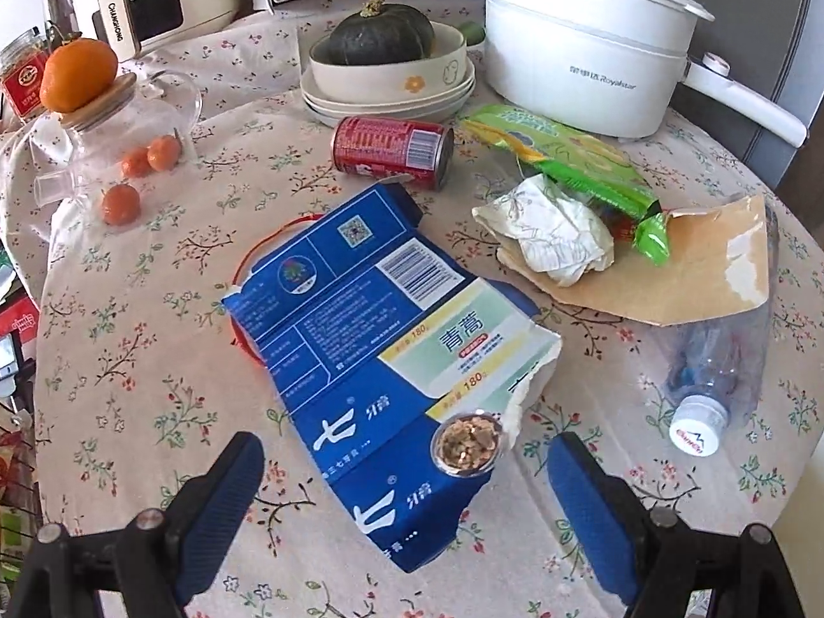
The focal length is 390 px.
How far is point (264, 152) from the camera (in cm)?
33.5
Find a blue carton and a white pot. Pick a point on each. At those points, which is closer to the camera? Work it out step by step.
Blue carton: at (376, 338), depth ≈ 19.9 cm
White pot: at (585, 44), depth ≈ 23.9 cm
Comparison: 19.9 < 23.9
Answer: blue carton
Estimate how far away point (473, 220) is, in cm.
27.1
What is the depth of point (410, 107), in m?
0.291
